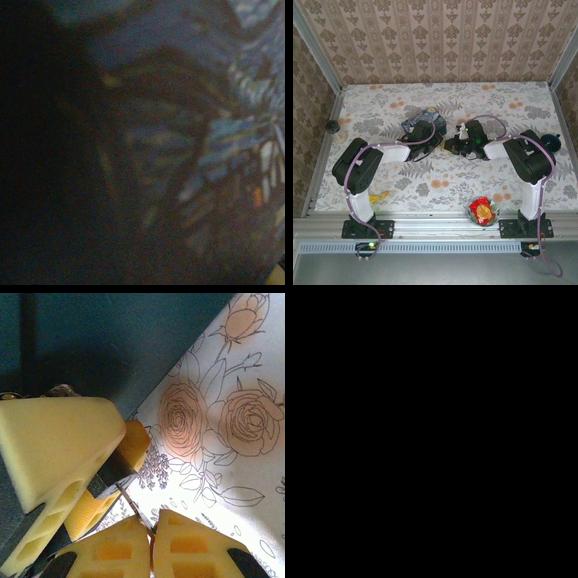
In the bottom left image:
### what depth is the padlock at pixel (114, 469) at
92 mm.

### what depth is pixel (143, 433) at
117 mm.

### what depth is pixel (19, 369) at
82 mm.

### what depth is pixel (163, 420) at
136 mm.

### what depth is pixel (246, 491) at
92 mm.

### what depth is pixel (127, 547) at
71 mm.

